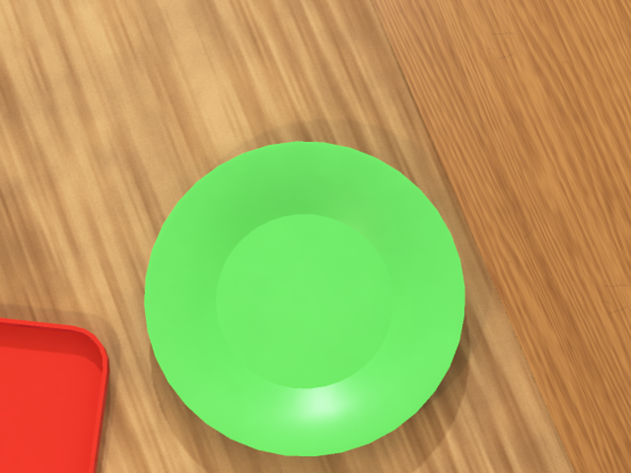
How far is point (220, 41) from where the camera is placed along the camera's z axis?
0.850 meters

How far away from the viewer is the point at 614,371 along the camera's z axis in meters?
1.721

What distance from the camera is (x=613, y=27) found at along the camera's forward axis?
5.941ft

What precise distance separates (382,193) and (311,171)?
0.127 ft

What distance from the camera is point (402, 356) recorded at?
0.802 meters

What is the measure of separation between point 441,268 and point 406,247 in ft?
0.070

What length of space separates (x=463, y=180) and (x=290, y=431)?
100.7cm

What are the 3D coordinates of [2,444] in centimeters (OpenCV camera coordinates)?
(-15.8, 10.5, 79.7)

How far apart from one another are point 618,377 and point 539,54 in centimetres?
37.9

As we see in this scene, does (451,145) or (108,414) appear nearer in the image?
(108,414)

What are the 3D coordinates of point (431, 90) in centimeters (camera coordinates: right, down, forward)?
(13.2, -16.6, 179.1)

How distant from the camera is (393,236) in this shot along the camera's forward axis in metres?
0.817

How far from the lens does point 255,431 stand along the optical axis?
78.7cm

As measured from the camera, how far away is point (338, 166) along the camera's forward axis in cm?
82.0

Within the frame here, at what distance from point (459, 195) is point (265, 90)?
0.939m

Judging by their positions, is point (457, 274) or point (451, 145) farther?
point (451, 145)

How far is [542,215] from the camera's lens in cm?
175.9

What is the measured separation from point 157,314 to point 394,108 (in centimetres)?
16.9

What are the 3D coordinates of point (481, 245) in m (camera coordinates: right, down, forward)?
(0.184, 0.010, 1.750)

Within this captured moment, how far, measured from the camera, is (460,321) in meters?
0.799
